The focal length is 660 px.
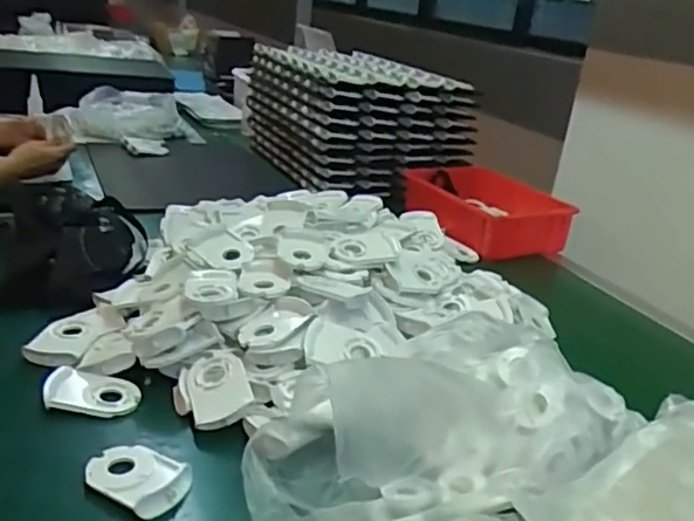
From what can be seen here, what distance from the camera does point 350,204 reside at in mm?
1021

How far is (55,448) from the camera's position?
1.914 feet

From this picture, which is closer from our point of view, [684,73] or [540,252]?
[540,252]

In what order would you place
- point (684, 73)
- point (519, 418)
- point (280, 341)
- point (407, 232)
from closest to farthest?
point (519, 418) < point (280, 341) < point (407, 232) < point (684, 73)

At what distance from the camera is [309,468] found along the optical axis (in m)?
0.586

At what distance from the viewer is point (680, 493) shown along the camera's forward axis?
0.380 m

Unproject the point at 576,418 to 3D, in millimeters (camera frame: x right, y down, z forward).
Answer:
(206, 142, 589)

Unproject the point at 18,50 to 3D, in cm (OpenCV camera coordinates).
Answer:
(-99.6, -63.5, 201.8)

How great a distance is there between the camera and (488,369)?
64.8 cm

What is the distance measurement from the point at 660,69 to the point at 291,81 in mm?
879

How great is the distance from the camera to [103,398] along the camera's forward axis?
0.650m

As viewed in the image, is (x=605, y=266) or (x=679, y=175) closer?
(x=679, y=175)

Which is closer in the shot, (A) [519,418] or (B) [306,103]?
(A) [519,418]

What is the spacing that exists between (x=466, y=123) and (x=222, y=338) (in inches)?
34.43

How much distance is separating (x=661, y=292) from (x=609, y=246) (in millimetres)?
207

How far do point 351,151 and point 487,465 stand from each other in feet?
2.867

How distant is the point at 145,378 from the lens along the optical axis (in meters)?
0.682

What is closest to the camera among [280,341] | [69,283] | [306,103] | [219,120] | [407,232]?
[280,341]

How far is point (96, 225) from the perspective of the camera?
91.3 cm

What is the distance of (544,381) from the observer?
609mm

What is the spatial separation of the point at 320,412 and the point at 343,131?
0.824m

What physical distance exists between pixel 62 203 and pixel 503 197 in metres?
0.826

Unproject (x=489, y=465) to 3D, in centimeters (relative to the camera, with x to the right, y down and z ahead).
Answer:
(12.5, 17.9, 57.7)
